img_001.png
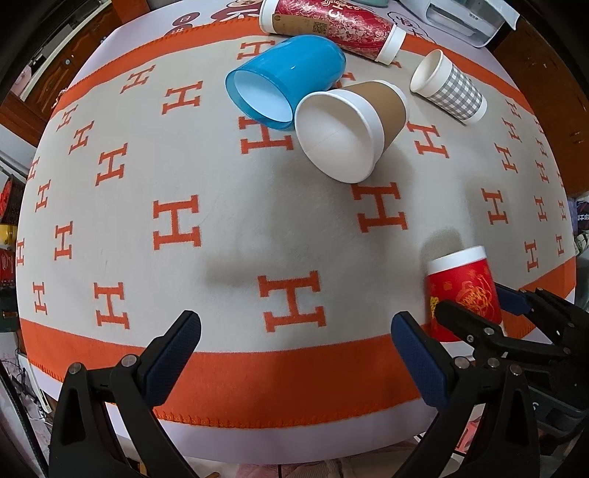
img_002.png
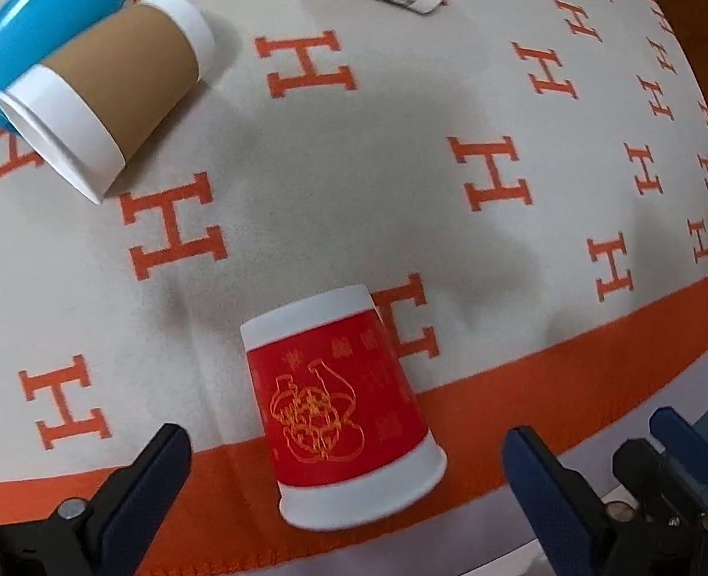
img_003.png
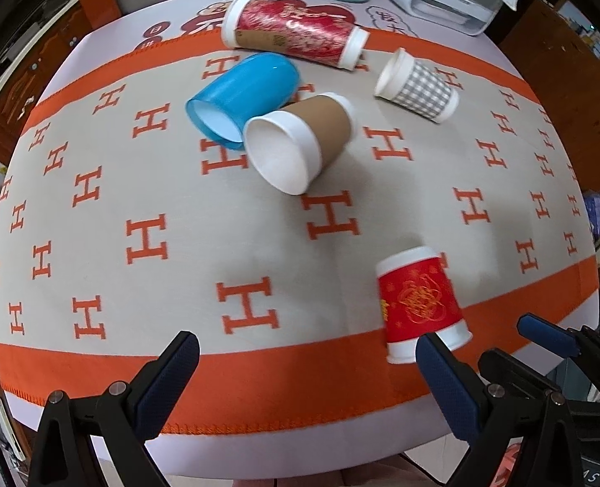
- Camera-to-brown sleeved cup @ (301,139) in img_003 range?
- 16.7 centimetres
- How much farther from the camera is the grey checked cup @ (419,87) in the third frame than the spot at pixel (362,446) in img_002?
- 10.1 centimetres
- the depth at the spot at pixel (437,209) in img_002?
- 19.2 centimetres
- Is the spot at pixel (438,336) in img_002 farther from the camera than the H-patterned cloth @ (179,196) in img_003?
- no
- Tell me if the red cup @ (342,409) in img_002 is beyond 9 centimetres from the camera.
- yes
